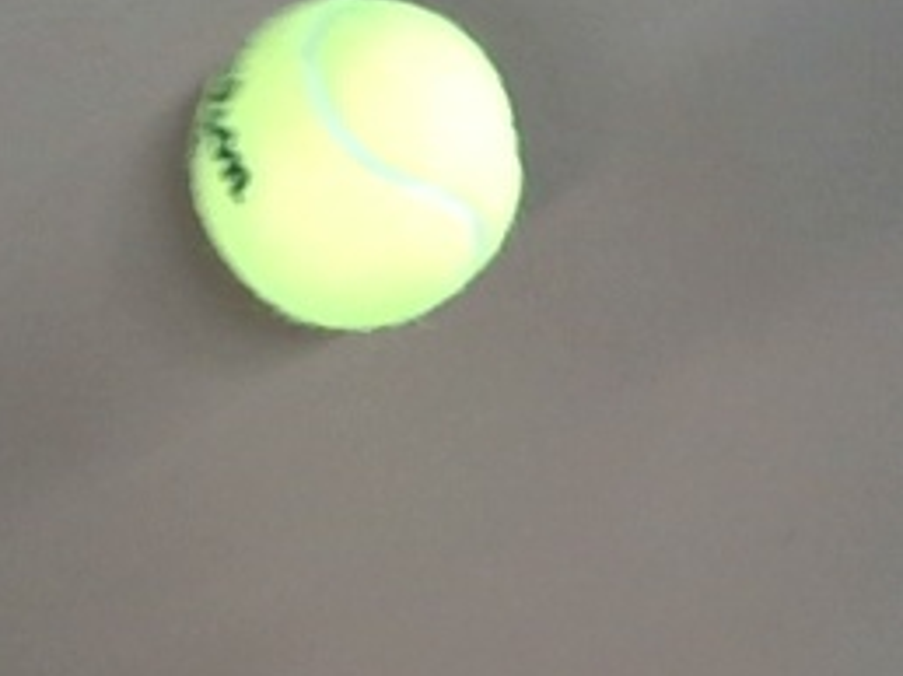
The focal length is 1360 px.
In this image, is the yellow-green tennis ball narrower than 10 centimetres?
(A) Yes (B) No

A

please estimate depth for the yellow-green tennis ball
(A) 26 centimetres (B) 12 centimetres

A

